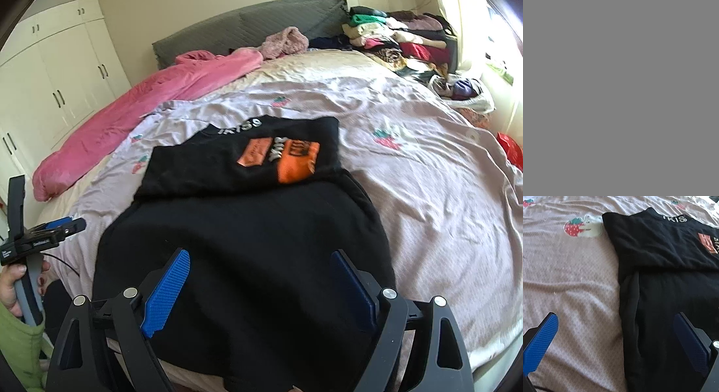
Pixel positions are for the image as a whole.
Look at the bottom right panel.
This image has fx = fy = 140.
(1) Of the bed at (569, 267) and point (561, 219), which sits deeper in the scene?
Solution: My answer is point (561, 219).
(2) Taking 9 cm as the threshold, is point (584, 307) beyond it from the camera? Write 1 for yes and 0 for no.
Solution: 1
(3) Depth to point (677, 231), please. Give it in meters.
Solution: Point (677, 231) sits about 0.294 m away.
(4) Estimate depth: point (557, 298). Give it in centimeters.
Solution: It's 19.0 cm away.
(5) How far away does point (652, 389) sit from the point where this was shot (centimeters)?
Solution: The camera is 14.5 cm from point (652, 389).
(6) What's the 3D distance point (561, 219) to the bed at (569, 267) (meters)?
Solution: About 0.166 m apart.
